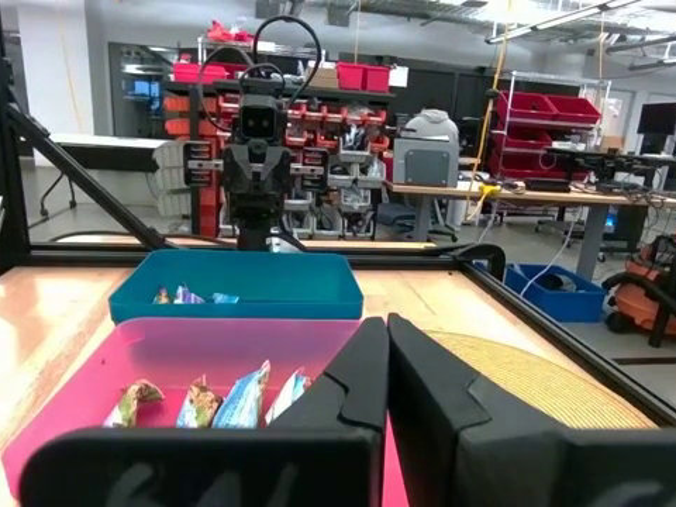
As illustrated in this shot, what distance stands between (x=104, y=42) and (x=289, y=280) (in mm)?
4726

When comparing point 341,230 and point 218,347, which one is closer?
point 218,347

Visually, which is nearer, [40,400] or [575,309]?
[40,400]

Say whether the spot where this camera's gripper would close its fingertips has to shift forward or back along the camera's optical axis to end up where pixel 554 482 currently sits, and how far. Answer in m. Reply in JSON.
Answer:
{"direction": "back", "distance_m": 0.074}

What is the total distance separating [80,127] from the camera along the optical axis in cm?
434.8

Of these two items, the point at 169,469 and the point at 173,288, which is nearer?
the point at 169,469

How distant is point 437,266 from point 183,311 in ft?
1.614

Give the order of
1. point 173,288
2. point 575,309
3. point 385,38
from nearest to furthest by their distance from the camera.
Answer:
point 173,288 < point 575,309 < point 385,38

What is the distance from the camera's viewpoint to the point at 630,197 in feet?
9.052

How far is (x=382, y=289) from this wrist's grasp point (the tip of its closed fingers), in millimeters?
590

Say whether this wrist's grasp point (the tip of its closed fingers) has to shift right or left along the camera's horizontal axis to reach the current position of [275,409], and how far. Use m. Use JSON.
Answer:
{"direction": "left", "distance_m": 0.060}

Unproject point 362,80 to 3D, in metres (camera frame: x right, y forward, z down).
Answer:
(0.120, 2.235, -0.845)

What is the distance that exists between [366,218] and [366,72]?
720 millimetres

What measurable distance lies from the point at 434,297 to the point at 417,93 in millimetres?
4004

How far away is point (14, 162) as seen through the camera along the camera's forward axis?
644 mm

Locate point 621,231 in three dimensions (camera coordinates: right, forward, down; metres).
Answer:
(2.265, 3.614, -0.174)

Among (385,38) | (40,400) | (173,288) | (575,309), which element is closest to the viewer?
(40,400)

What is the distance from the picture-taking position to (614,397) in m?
0.446

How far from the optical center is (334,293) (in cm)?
61.8

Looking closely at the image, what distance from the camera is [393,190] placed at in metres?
2.264

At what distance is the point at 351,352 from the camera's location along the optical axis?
0.270 ft

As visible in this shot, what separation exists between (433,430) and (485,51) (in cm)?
545.7

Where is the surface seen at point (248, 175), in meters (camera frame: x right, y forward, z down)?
(-0.103, 0.528, -0.090)

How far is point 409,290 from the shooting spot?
27.41 inches

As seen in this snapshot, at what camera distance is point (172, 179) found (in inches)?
100.62

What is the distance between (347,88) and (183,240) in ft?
5.415

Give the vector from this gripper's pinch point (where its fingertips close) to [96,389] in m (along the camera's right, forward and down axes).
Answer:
(-0.191, 0.228, 0.082)
